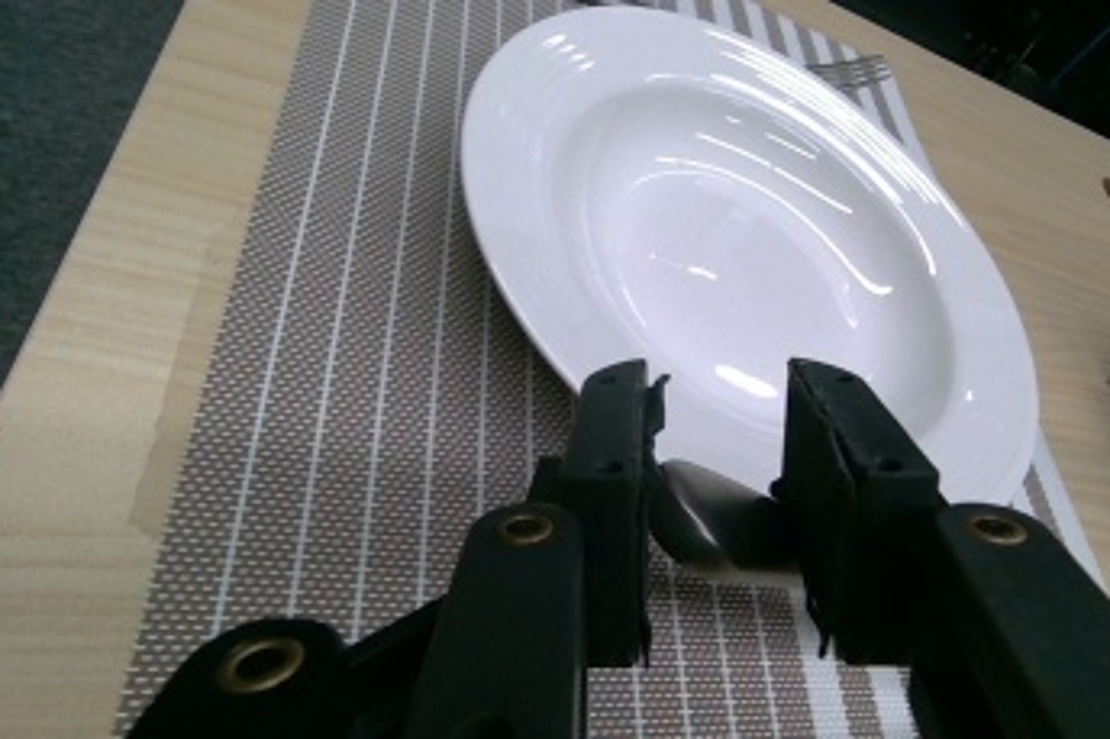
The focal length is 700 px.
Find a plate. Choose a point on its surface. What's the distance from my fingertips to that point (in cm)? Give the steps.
Where the fingertips would meet: pixel (721, 434), depth ≈ 11.4 cm
Plate: pixel (721, 233), depth ≈ 26.0 cm
Ahead = object depth - fingertip depth = 26.0 - 11.4 = 14.6 cm
Right of the fingertips ≈ 1.2 cm
Down from the fingertips ≈ -6.4 cm
Total distance = sqrt(ahead^2 + right^2 + down^2) = sqrt(14.6^2 + 1.2^2 + (-6.4)^2) = 16.0 cm
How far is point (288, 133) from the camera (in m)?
0.20
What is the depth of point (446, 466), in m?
0.17
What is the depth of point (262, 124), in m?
0.20
